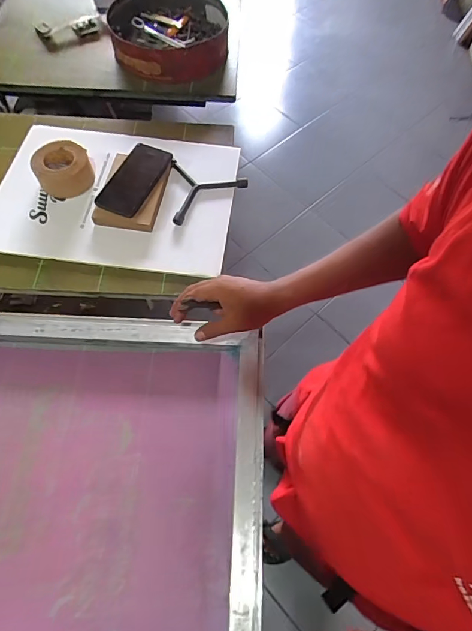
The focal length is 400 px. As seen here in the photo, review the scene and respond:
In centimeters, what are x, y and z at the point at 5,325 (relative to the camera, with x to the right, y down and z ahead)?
(-33.1, 1.3, 57.6)

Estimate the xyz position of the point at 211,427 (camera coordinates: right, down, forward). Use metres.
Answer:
(-0.033, 0.150, 0.547)

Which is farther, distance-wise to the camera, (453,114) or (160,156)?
(453,114)

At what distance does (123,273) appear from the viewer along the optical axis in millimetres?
648

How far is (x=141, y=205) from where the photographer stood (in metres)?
0.672

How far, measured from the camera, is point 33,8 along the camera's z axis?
100.3 centimetres

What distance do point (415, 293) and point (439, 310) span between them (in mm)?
33

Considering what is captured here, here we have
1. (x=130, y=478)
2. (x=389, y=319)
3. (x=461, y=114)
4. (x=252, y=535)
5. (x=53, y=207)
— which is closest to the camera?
(x=389, y=319)

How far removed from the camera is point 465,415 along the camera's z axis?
0.790ft

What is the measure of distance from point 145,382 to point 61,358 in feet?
0.428

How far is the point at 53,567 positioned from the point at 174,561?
0.463ft

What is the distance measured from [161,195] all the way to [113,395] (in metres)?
0.353

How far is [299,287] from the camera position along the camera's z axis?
50.8 cm

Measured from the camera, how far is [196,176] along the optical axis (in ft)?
2.609

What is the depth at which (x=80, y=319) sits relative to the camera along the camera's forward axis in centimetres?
58.3

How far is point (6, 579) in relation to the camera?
0.479m

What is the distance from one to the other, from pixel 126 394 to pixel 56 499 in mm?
148

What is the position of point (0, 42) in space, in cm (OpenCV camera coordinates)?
(-53.9, -62.5, 88.0)

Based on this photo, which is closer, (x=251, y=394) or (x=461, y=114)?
(x=251, y=394)

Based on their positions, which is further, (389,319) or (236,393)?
(236,393)

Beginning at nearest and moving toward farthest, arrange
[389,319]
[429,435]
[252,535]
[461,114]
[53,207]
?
[429,435] < [389,319] < [252,535] < [53,207] < [461,114]

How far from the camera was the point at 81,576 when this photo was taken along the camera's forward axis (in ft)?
1.580

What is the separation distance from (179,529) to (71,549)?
12.9 centimetres
